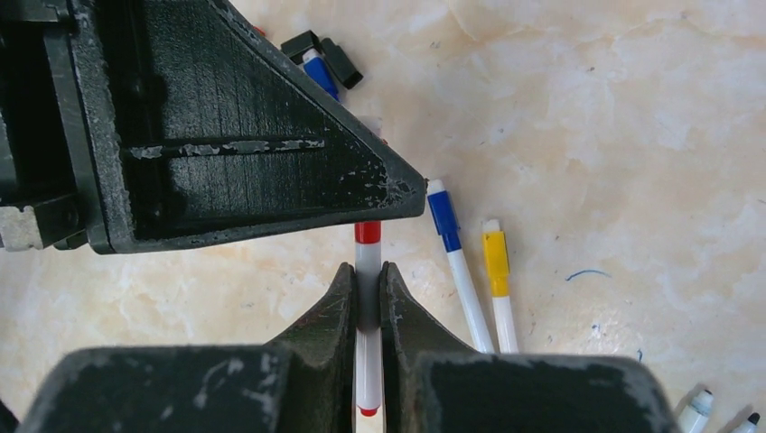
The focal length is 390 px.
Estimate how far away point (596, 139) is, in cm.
20.3
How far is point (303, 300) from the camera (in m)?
0.257
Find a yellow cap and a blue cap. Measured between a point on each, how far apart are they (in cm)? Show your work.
Yellow cap: at (496, 256), depth ≈ 20.6 cm
Blue cap: at (440, 203), depth ≈ 21.5 cm
Difference across the image ≈ 4.0 cm
Depth difference = 21.5 − 20.6 = 0.9 cm
Straight-line distance = √(difference across the image² + depth difference²) = √(4.0² + 0.9²) = 4.1 cm
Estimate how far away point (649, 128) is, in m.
0.195
